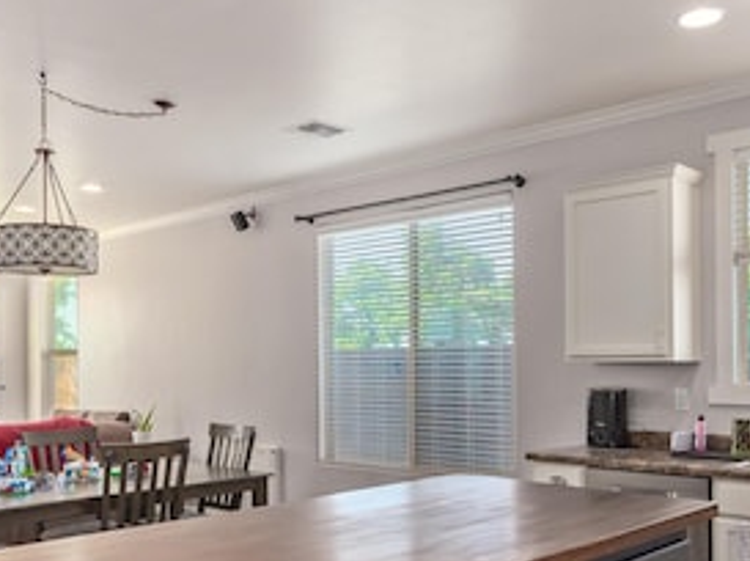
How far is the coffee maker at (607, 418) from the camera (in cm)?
446.5
